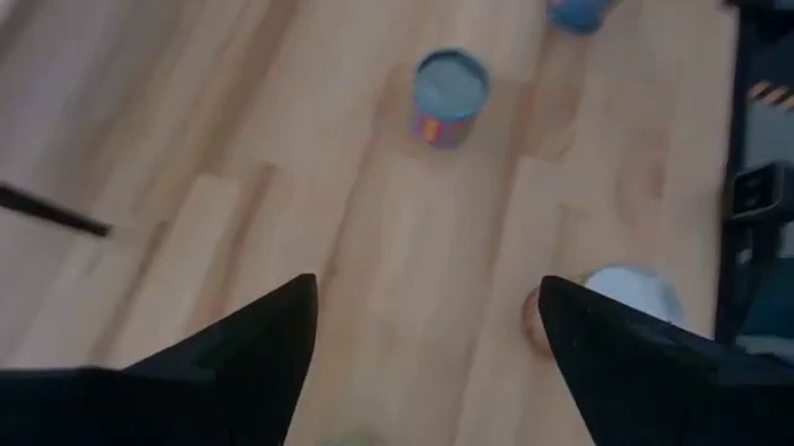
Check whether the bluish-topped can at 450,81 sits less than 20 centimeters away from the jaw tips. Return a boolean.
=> False
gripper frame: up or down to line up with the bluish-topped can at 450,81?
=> Up
